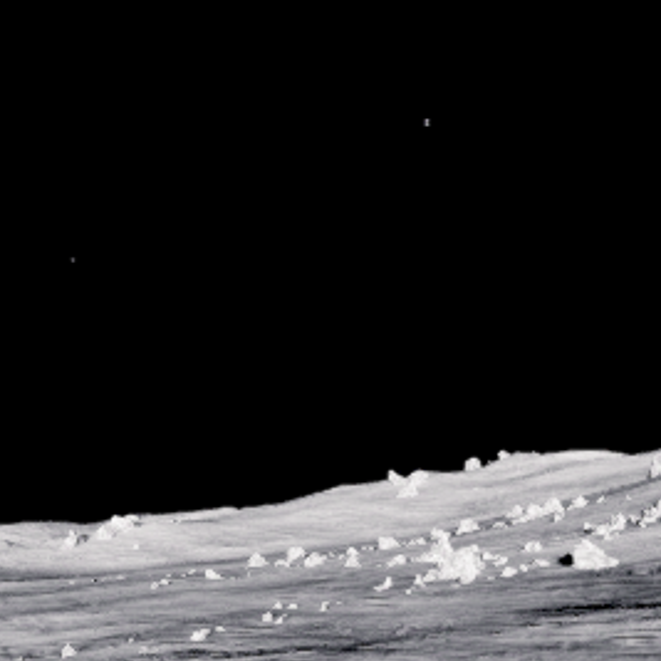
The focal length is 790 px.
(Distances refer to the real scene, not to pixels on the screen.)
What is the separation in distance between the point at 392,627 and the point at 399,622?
942 millimetres

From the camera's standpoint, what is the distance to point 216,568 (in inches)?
2380

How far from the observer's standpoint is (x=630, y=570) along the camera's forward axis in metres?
30.4

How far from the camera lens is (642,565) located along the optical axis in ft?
103

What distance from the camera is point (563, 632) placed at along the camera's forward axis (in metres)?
17.7

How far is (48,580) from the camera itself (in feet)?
214

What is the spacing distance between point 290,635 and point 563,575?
14.2 m

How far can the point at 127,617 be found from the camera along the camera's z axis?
31044mm

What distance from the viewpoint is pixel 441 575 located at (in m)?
35.6

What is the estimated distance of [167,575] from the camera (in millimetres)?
55390

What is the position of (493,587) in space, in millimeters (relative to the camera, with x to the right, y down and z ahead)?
(6212, 10018, 29347)

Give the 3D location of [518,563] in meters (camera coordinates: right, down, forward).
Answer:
(9.26, 11.78, 38.34)

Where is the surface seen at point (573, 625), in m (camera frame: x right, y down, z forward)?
(5.86, 7.25, 18.58)

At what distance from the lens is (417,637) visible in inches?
750
